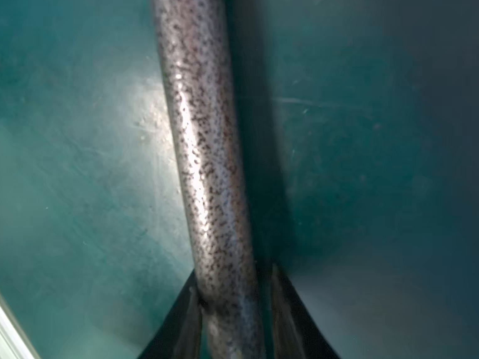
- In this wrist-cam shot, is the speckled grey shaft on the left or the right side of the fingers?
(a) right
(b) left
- (b)
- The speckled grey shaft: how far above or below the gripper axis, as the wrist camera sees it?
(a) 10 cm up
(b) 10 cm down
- (a)
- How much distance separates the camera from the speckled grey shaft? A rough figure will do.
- 6 cm
